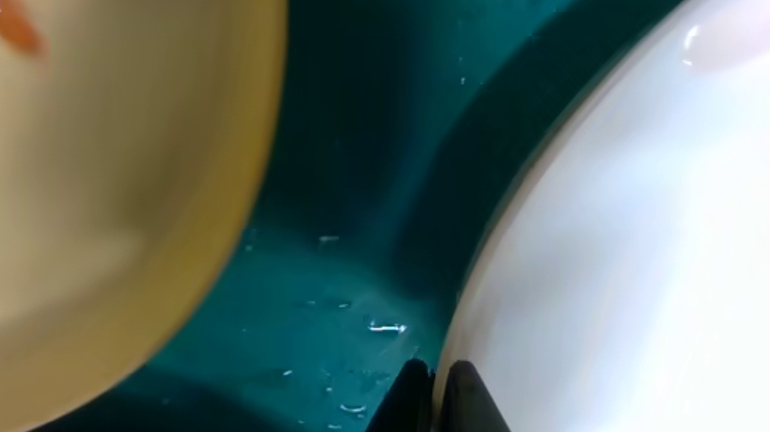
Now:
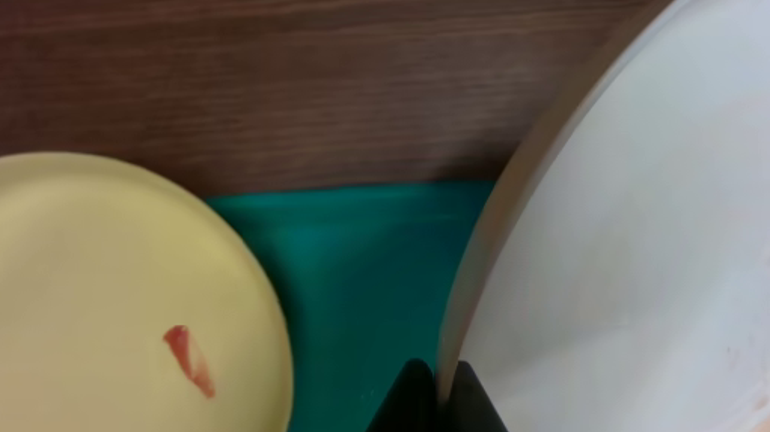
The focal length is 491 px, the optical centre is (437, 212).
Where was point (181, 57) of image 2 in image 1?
out of view
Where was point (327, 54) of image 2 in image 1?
out of view
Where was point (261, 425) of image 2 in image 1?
[188, 165]
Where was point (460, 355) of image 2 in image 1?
on the gripper
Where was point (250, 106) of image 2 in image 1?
out of view
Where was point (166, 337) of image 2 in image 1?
out of view
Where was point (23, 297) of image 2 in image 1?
out of view
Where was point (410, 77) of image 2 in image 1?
out of view
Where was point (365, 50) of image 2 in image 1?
out of view
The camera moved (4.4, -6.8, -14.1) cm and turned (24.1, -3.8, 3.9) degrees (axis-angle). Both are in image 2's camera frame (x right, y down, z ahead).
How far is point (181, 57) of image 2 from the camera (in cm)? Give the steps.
Same point in image 1: out of view, so can't triangulate
Depth by eye ≈ 23.5 cm
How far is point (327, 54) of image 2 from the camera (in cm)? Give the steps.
Same point in image 1: out of view, so can't triangulate
Depth by eye ≈ 23.8 cm
